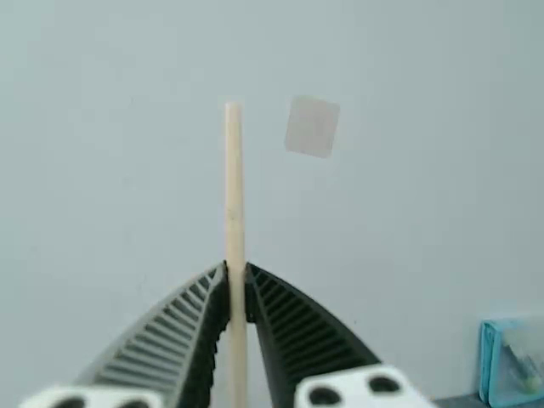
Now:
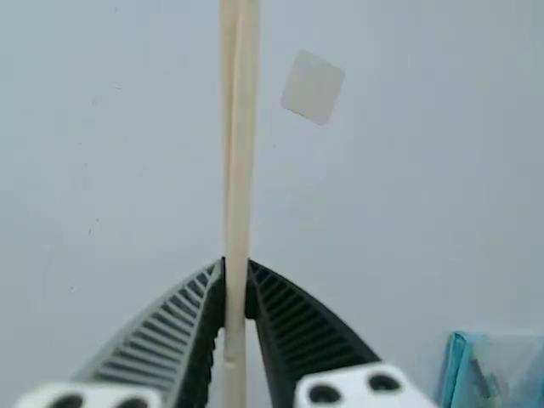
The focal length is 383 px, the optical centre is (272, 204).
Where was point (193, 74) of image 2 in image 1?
[204, 138]
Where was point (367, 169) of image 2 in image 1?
[374, 188]
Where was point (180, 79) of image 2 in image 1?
[194, 144]
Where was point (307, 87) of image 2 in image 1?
[306, 126]
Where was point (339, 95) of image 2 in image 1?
[337, 128]
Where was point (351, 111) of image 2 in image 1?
[350, 140]
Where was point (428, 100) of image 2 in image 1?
[423, 116]
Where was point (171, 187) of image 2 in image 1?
[201, 234]
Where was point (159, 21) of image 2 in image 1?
[168, 101]
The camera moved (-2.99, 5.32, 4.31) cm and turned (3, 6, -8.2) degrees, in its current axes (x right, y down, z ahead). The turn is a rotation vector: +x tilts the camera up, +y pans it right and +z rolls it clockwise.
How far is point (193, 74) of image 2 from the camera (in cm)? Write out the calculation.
In image 1: (204, 138)
Lens distortion: small
Without the rotation = (204, 138) rotated by (-3, -6, 8.2) degrees = (172, 145)
Shift in y = 145 - 74 = 71 px
Pixels from centre = 145 - 204 = -59 px
Depth = (focal length · move down - pixels from centre · move ahead) / shift = (383 · 5.32 - (-59) · 4.31) / 71 = (2037.56 - (-254.29)) / 71 = 2291.85 / 71 = 32.3 cm
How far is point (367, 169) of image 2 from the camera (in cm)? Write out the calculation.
In image 1: (374, 188)
Lens distortion: small
Without the rotation = (374, 188) rotated by (-3, -6, 8.2) degrees = (332, 220)
Shift in y = 220 - 169 = 51 px
Pixels from centre = 220 - 204 = 16 px
Depth = (focal length · move down - pixels from centre · move ahead) / shift = (383 · 5.32 - 16 · 4.31) / 51 = (2037.56 - 68.96) / 51 = 1968.6 / 51 = 38.6 cm
